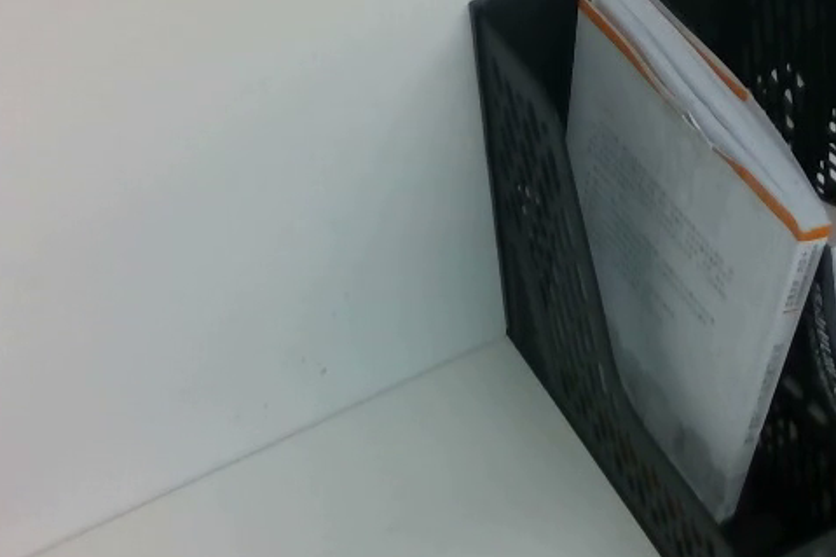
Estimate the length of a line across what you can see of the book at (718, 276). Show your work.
True size ≈ 22.7 cm
Edges: (656, 1), (756, 442)
Size in the image = √((756 - 656)² + (442 - 1)²) = 452 px
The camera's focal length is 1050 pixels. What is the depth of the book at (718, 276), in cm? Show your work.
Distance from the camera = focal length × true size / size in the image = 1050 × 22.7 / 452 = 52.7 cm
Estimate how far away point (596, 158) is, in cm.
58.2
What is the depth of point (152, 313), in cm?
58.7
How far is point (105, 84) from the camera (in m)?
0.48
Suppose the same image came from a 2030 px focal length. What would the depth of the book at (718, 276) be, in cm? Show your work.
Distance from the camera = focal length × true size / size in the image = 2030 × 22.7 / 452 = 101.9 cm
